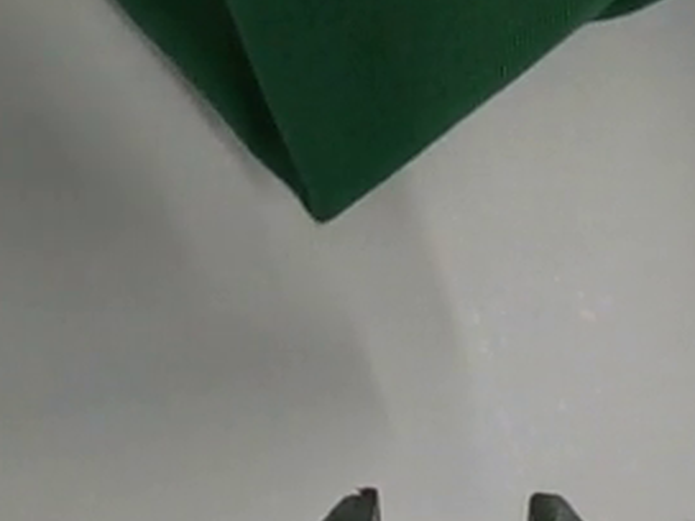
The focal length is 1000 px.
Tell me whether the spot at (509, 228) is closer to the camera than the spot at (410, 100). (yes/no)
no
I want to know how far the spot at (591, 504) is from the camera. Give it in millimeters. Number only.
206
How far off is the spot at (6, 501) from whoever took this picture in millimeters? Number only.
179
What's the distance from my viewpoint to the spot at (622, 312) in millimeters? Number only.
197
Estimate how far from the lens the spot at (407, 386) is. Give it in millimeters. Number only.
191
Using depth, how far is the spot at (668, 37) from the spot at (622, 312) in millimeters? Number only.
53
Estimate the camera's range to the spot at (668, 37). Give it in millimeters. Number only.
185
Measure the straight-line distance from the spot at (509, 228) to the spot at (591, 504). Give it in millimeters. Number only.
65
